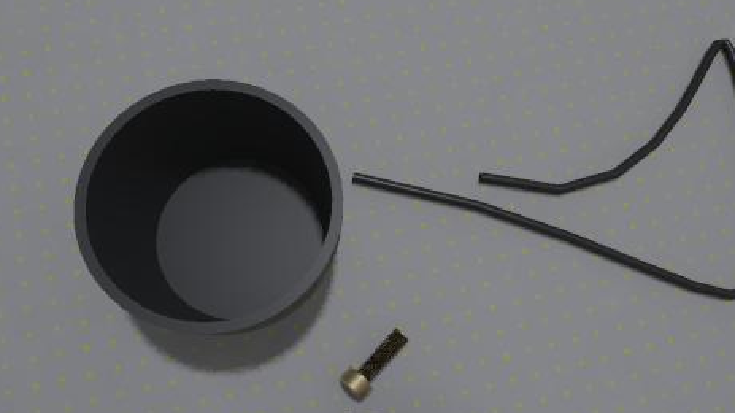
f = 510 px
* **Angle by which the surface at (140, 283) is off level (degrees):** 86 degrees
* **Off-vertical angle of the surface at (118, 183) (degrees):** 2 degrees
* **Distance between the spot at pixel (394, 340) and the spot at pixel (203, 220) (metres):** 0.091 m
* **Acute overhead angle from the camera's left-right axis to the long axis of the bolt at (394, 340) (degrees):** 46 degrees
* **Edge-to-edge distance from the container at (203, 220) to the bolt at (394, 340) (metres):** 0.030 m
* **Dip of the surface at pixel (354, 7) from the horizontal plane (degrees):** 0 degrees
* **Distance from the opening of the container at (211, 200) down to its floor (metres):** 0.050 m
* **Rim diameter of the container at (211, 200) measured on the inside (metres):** 0.075 m
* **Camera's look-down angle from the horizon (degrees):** 73 degrees
